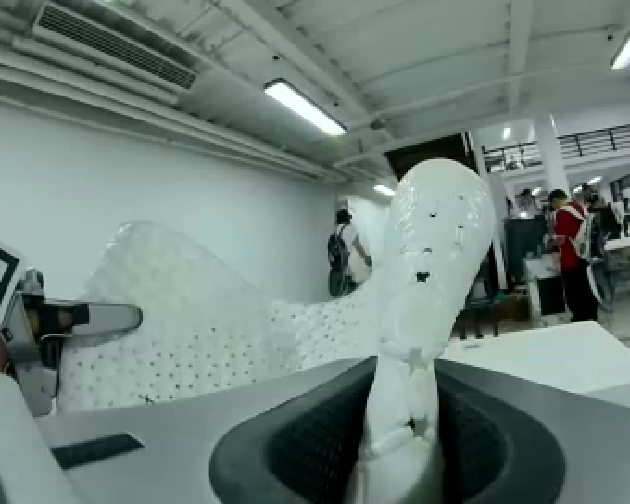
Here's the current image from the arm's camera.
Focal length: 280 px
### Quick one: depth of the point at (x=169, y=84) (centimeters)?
194.2 centimeters

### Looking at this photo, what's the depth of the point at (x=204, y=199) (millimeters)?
3060 millimeters

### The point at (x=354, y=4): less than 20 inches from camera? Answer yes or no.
no

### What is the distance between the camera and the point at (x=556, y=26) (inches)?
51.8 inches

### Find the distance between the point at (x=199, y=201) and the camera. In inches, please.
118.2 inches

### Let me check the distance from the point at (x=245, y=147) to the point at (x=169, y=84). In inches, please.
45.0 inches

